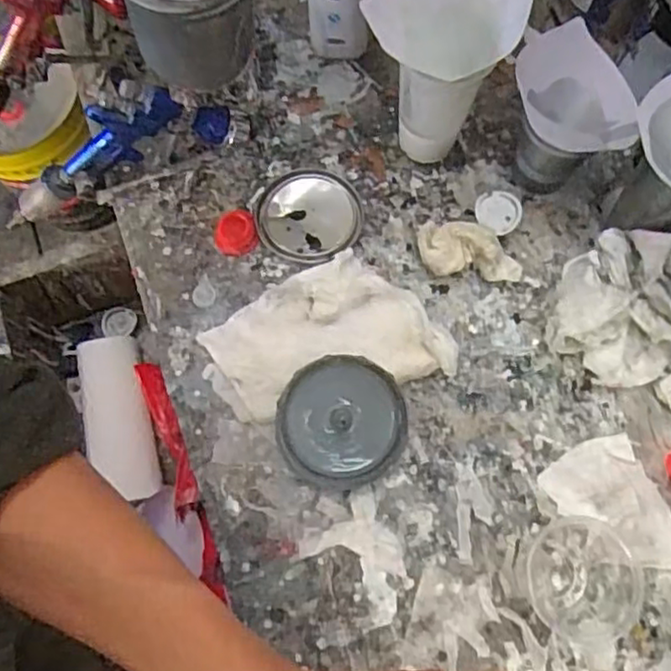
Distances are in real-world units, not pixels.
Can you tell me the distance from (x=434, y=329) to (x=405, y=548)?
178mm

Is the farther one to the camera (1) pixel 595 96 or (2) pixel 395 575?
(1) pixel 595 96

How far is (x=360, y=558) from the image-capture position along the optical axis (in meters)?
0.546

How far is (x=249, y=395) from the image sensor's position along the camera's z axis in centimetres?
57.0

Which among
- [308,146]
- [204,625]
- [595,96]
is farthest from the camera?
[308,146]

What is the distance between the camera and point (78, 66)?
2.238 feet

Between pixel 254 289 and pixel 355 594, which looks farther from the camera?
pixel 254 289

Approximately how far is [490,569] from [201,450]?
254mm

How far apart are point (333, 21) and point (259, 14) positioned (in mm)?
135

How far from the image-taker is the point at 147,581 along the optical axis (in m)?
0.318

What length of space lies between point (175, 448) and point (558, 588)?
16.62 inches

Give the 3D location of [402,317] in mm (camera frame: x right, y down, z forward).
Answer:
(58, -17, 577)

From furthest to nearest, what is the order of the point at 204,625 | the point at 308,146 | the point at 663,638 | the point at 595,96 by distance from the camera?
1. the point at 308,146
2. the point at 595,96
3. the point at 663,638
4. the point at 204,625

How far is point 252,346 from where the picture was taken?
0.584 meters

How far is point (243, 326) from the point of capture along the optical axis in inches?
23.49

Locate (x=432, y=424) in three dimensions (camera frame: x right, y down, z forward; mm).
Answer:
(81, 74, 572)

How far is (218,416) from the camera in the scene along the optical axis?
0.584 metres

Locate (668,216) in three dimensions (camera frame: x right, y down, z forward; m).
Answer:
(0.268, -0.096, 0.535)

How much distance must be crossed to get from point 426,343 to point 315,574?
204 mm

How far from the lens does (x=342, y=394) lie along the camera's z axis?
54.5 centimetres

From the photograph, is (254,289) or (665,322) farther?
(254,289)

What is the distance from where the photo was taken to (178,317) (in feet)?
2.017

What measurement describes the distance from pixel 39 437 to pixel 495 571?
1.209ft
